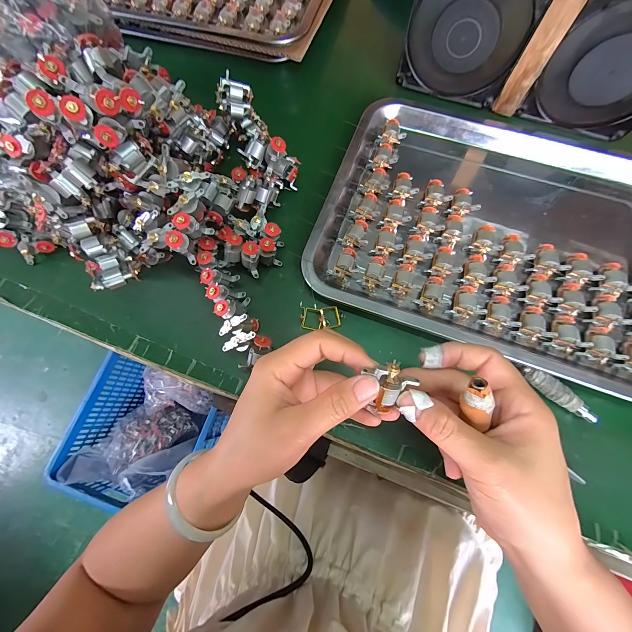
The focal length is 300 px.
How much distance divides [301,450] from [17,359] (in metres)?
1.436

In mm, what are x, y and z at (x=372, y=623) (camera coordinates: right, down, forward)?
(52, 287, 280)

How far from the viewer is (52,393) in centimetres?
105.7

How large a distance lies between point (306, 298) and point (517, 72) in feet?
1.079

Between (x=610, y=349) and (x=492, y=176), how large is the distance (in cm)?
36.0

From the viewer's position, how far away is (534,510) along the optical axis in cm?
14.6

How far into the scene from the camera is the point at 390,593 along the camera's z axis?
31.1 cm

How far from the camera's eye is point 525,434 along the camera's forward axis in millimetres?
158

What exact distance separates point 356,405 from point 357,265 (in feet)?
0.572

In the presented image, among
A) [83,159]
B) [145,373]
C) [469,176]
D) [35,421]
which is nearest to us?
[83,159]

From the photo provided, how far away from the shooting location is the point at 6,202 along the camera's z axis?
286 millimetres

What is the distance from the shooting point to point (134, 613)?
0.236 metres

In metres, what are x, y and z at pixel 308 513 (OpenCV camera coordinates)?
(-0.010, 0.250, 0.380)

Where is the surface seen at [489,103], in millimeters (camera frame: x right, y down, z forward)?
(205, -250, 354)

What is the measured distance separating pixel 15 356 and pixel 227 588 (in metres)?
1.287

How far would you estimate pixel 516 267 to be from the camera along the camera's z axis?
0.300 metres

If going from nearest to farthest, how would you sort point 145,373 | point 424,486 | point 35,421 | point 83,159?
point 83,159
point 424,486
point 145,373
point 35,421

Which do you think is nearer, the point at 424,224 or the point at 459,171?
the point at 424,224

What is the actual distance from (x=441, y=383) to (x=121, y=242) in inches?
11.07

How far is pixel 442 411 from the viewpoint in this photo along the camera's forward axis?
0.167 m

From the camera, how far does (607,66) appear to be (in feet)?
0.976

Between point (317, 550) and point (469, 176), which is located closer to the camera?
point (317, 550)

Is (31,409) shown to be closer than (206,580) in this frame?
No
